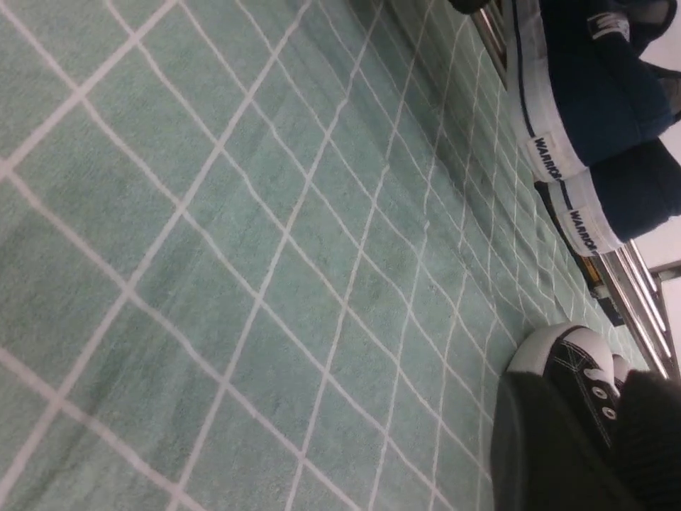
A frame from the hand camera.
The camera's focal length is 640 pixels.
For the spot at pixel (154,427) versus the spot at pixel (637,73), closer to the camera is the spot at pixel (154,427).
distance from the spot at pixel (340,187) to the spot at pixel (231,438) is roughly 177 mm
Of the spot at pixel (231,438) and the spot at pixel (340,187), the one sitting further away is the spot at pixel (340,187).
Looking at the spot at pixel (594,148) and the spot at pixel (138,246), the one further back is the spot at pixel (594,148).
